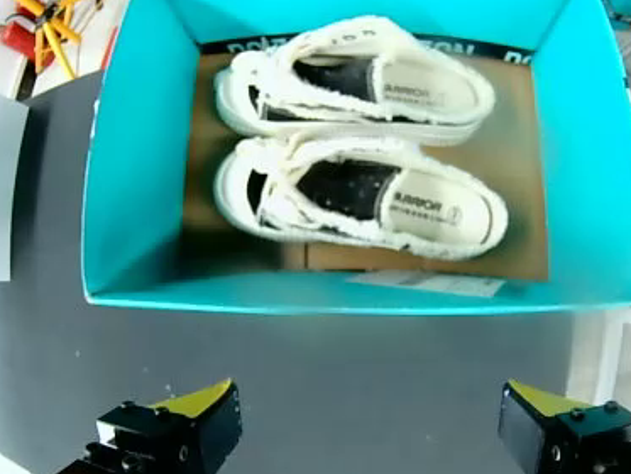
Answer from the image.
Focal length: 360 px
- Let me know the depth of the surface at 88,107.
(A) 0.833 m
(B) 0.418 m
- B
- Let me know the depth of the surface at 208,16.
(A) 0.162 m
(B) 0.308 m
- B
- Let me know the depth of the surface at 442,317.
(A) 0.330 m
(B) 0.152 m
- A
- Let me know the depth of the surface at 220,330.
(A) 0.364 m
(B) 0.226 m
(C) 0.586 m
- A
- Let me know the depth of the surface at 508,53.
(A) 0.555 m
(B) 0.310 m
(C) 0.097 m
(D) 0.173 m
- B
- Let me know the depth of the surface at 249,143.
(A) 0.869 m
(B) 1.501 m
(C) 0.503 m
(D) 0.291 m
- D
